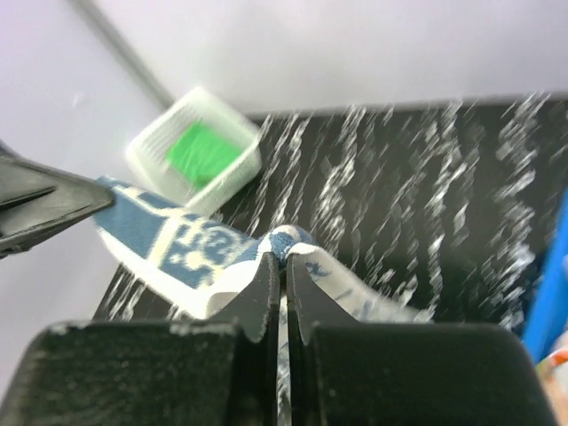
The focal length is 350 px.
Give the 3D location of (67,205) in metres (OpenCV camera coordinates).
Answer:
(-0.147, -0.008, 0.229)

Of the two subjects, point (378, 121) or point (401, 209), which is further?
point (378, 121)

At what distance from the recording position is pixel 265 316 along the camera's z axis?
82 millimetres

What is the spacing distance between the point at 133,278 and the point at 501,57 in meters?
0.90

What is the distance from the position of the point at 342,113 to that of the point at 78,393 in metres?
0.87

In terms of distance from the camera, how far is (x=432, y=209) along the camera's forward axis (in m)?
0.64

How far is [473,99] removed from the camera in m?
0.72

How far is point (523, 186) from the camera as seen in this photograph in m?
0.60

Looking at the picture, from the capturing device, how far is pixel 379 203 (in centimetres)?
68.2

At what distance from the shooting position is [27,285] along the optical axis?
0.72 m

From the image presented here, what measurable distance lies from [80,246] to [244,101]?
55.0 centimetres

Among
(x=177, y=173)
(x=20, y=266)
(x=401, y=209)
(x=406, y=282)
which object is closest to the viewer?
(x=406, y=282)

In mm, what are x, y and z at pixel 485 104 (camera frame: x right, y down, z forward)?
(408, -232, 709)

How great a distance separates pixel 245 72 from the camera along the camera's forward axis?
84.7cm

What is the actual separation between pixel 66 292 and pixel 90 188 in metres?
0.71

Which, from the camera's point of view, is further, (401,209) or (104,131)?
(104,131)

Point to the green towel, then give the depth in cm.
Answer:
[200, 150], 93.0 cm

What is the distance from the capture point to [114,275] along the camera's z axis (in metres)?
0.85
